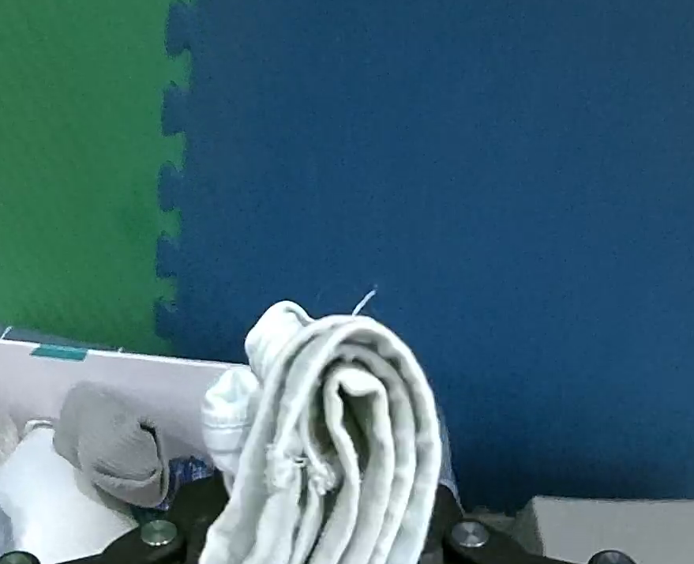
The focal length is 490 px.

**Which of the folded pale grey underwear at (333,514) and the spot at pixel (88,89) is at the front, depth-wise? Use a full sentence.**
Of the folded pale grey underwear at (333,514) and the spot at pixel (88,89), the shallower in depth is the folded pale grey underwear at (333,514).

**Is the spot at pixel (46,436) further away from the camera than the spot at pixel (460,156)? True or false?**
False.

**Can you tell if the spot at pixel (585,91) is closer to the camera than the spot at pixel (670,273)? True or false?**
True.

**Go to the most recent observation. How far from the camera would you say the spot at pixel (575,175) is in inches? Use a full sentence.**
The spot at pixel (575,175) is at a depth of 14.7 inches.

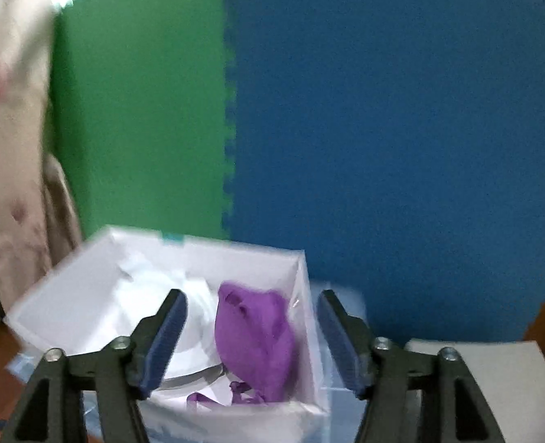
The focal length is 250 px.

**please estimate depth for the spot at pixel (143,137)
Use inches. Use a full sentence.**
The spot at pixel (143,137) lies at roughly 19.1 inches from the camera.

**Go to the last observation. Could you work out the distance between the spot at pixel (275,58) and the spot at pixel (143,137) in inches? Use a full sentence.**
The distance of the spot at pixel (275,58) from the spot at pixel (143,137) is about 13.1 inches.

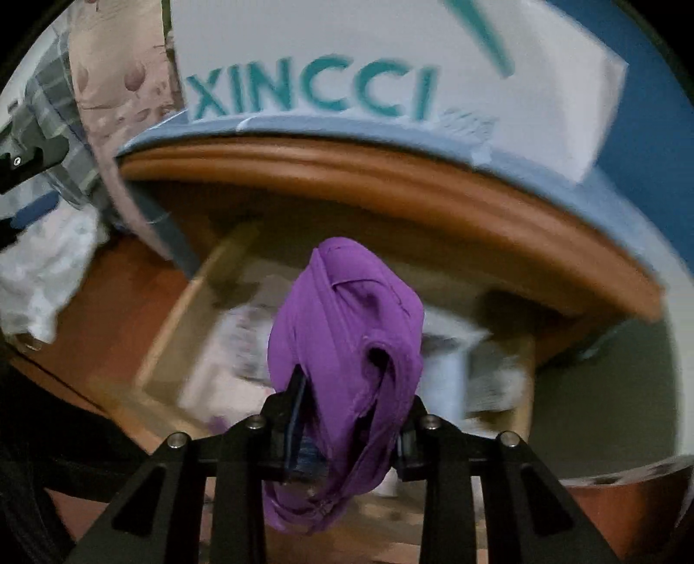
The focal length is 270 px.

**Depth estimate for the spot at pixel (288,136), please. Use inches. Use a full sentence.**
The distance between the lens and the spot at pixel (288,136) is 5.0 inches.

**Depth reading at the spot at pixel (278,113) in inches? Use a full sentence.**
The distance between the lens and the spot at pixel (278,113) is 5.5 inches.

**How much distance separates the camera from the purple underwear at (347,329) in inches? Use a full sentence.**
The camera's distance to the purple underwear at (347,329) comes out to 3.7 inches.

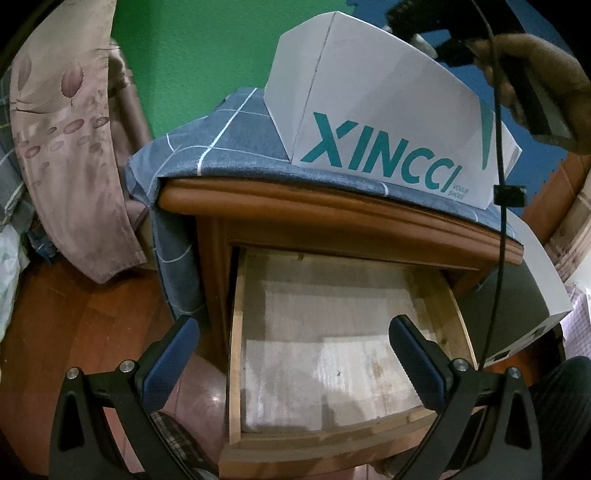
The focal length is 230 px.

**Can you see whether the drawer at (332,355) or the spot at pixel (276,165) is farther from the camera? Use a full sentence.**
When the drawer at (332,355) and the spot at pixel (276,165) are compared by camera distance, the farther is the drawer at (332,355).

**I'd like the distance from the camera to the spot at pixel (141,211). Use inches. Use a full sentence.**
The spot at pixel (141,211) has a depth from the camera of 16.4 inches.

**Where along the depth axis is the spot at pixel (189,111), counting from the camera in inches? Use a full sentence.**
From the viewpoint of this photo, the spot at pixel (189,111) is 17.6 inches away.

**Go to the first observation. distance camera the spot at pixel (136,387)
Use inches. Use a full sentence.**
The camera is separated from the spot at pixel (136,387) by 11.1 inches.

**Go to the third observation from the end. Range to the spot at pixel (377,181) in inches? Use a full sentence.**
The spot at pixel (377,181) sits 16.2 inches from the camera.

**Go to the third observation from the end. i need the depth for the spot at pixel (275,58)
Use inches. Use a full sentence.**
The camera is separated from the spot at pixel (275,58) by 14.1 inches.

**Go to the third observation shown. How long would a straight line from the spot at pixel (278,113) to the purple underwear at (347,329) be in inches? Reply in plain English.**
Straight-line distance, the spot at pixel (278,113) to the purple underwear at (347,329): 5.7 inches.

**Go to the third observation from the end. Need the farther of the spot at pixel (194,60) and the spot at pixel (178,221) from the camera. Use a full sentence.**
Of the pair the spot at pixel (194,60) and the spot at pixel (178,221), the one farther out is the spot at pixel (178,221).

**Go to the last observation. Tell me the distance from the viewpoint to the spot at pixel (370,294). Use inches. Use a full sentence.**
The spot at pixel (370,294) has a depth from the camera of 14.8 inches.

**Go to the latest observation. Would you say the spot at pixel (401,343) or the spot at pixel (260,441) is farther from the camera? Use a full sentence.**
As for the spot at pixel (401,343) and the spot at pixel (260,441), the farther away is the spot at pixel (260,441).

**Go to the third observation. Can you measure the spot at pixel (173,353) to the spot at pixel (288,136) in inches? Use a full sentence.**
The distance of the spot at pixel (173,353) from the spot at pixel (288,136) is about 9.4 inches.

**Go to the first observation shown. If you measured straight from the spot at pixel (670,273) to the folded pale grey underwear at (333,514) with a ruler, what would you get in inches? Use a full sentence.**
A straight line from the spot at pixel (670,273) to the folded pale grey underwear at (333,514) would be 18.7 inches long.

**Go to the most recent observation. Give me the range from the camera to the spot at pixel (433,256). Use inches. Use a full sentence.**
From where the picture was taken, the spot at pixel (433,256) is about 8.5 inches away.

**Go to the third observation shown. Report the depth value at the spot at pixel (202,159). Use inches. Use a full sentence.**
From where the picture was taken, the spot at pixel (202,159) is about 5.4 inches away.

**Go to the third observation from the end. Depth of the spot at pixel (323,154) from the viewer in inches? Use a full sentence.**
The spot at pixel (323,154) has a depth from the camera of 16.4 inches.

